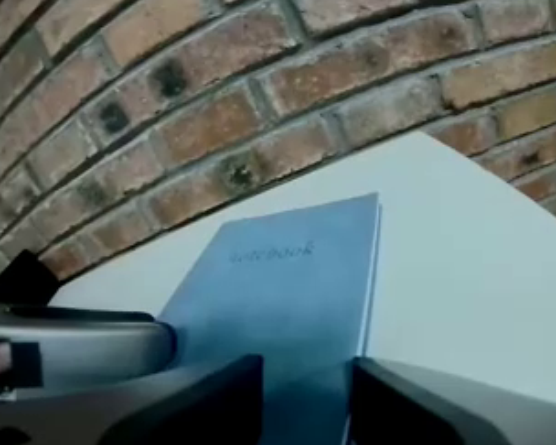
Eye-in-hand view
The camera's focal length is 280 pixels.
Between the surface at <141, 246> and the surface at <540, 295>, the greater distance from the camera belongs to the surface at <141, 246>.
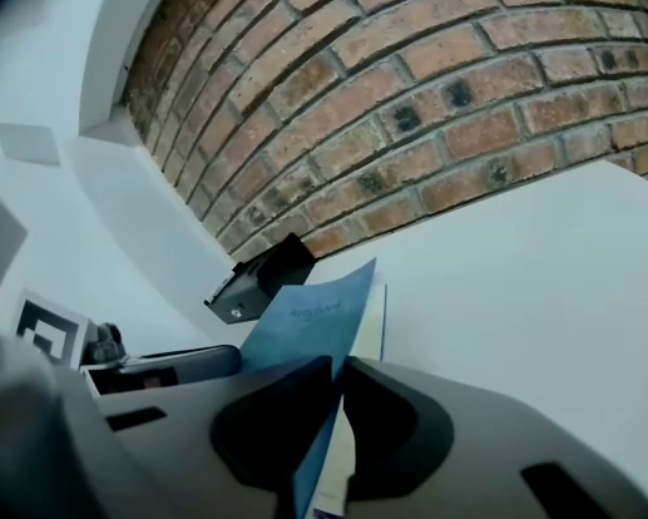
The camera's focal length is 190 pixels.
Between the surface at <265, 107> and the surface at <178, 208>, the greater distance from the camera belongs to the surface at <178, 208>.
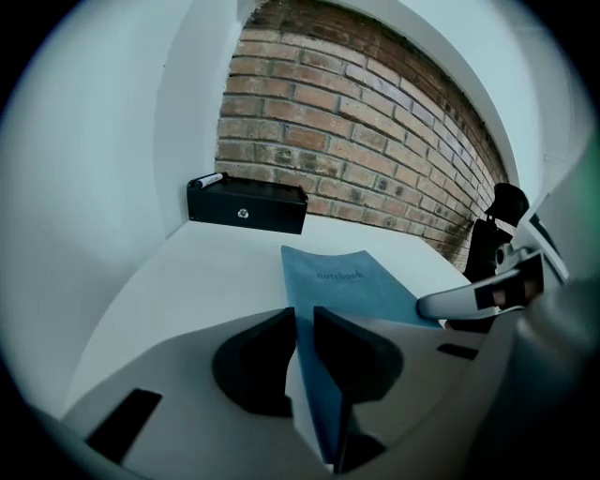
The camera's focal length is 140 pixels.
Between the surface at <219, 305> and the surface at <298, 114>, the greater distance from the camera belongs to the surface at <298, 114>.
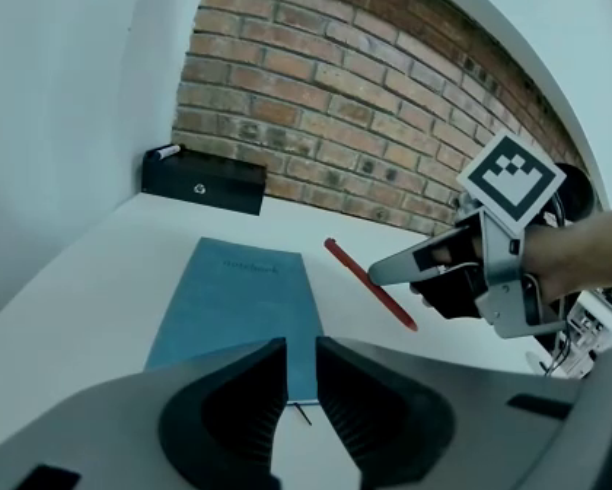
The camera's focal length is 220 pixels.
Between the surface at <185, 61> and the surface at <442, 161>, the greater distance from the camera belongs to the surface at <442, 161>.
